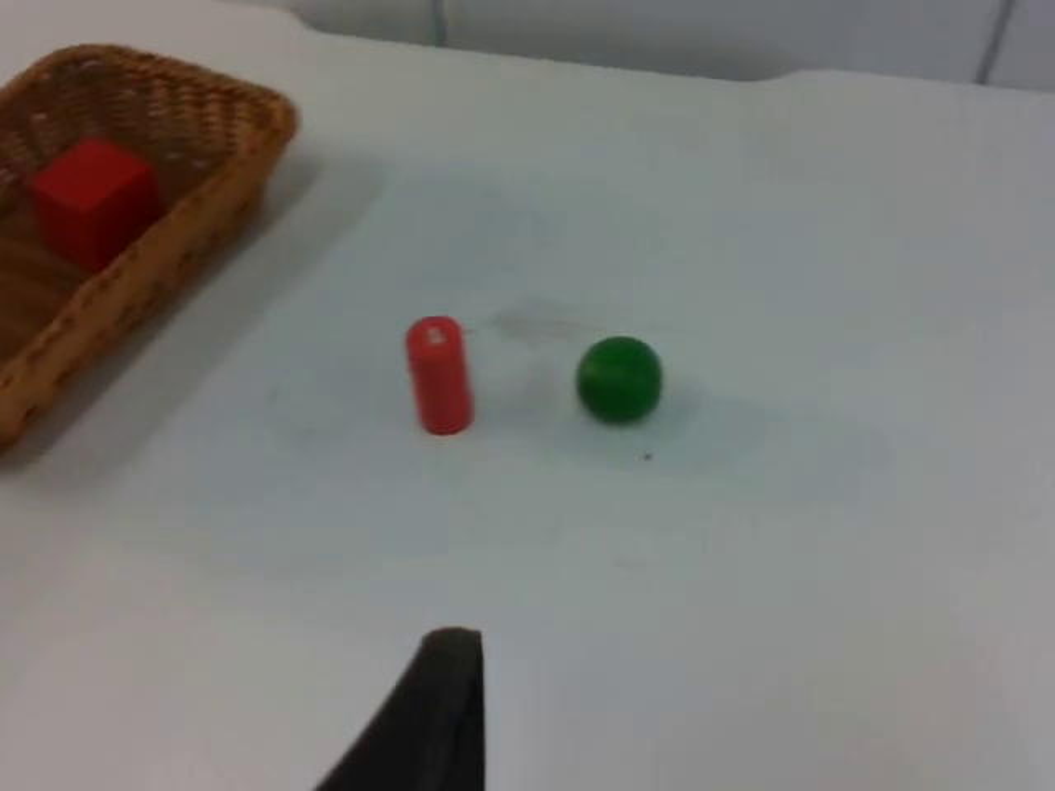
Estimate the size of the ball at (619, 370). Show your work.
True size ~ 4.4 cm
Endpoints: (619, 336), (619, 424)
Size in the image = 424 - 336 = 88 px
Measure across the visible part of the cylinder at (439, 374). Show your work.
True size ~ 2.8 cm
Endpoints: (411, 379), (468, 371)
Size in the image = sqrt((468 - 411)**2 + (379 - 371)**2) = 58 px
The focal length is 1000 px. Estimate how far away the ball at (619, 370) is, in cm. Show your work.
Depth = focal length * true size / size in the image = 1000 * 4.4 / 88 = 50.0 cm
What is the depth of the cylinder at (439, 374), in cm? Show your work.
Depth = focal length * true size / size in the image = 1000 * 2.8 / 58 = 48.3 cm
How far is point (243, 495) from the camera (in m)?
0.499
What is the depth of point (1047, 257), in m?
0.590
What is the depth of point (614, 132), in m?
0.693
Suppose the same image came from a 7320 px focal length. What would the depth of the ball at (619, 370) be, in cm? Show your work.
Depth = focal length * true size / size in the image = 7320 * 4.4 / 88 = 366.0 cm
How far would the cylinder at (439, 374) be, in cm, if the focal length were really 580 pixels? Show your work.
Depth = focal length * true size / size in the image = 580 * 2.8 / 58 = 28.0 cm
